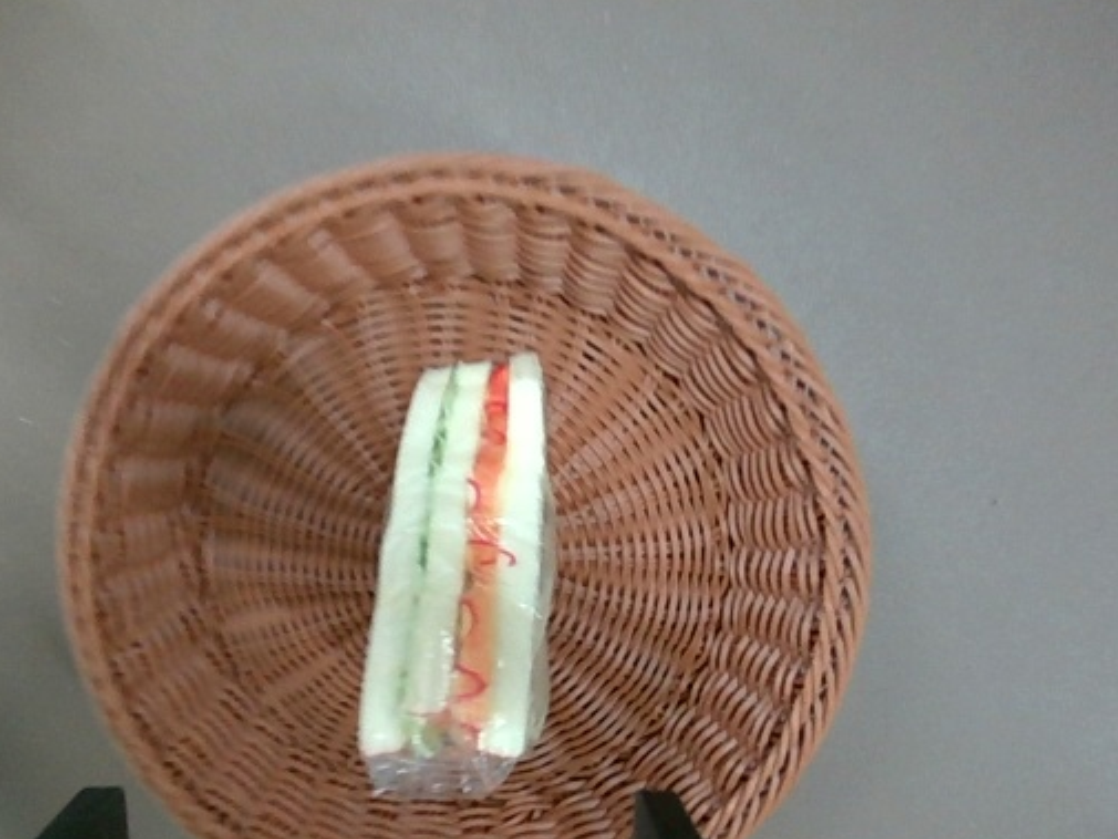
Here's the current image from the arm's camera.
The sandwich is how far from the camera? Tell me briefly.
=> The camera is 25.8cm from the sandwich.
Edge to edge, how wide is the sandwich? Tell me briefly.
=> I'd say 5.4cm.
